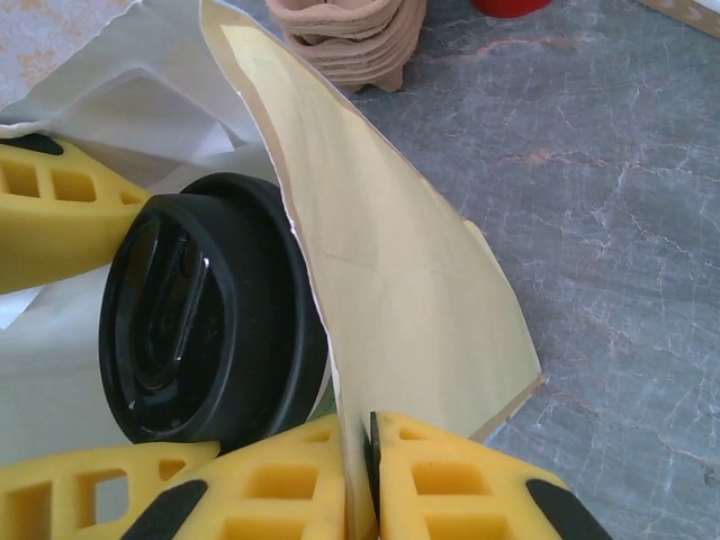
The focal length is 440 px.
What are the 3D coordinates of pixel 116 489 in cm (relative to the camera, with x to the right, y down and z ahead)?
(-5.4, 4.8, 9.4)

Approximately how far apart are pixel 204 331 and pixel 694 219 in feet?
1.063

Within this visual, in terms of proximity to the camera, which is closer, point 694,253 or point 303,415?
point 303,415

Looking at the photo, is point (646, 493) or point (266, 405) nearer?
point (266, 405)

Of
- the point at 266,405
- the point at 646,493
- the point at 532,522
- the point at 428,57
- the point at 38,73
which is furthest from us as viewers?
the point at 38,73

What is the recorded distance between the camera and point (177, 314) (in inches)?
4.71

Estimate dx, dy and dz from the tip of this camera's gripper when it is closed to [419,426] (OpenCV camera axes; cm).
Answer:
(1.0, -0.5, -1.2)

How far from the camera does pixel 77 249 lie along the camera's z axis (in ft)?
0.410

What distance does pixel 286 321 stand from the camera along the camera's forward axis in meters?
0.105

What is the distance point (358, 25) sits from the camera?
11.96 inches

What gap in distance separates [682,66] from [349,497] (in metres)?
0.386

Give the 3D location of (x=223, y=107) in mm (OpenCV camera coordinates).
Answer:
(-40, -45, 124)

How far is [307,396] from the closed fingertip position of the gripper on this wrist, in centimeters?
1.9

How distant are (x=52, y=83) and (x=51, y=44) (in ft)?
2.108

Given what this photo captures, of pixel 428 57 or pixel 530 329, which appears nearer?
pixel 530 329

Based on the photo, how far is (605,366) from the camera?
0.296 meters

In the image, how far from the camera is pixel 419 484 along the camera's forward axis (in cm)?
6.9

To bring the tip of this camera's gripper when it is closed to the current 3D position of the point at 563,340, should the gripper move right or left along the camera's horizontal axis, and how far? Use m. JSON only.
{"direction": "right", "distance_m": 0.140}

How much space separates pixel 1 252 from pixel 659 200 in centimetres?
35.8

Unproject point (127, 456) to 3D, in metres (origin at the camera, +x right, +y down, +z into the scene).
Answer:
(-0.052, 0.041, 0.095)

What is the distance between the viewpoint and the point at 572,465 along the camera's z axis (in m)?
0.291

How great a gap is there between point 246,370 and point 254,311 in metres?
0.013

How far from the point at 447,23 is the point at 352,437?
1.372 feet

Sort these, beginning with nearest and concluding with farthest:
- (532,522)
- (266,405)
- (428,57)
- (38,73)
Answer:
1. (532,522)
2. (266,405)
3. (428,57)
4. (38,73)

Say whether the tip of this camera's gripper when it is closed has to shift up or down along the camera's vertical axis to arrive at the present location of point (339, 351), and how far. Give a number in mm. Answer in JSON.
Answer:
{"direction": "up", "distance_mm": 19}

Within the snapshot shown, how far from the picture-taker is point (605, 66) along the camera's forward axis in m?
0.337

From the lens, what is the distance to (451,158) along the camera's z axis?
37.1 cm
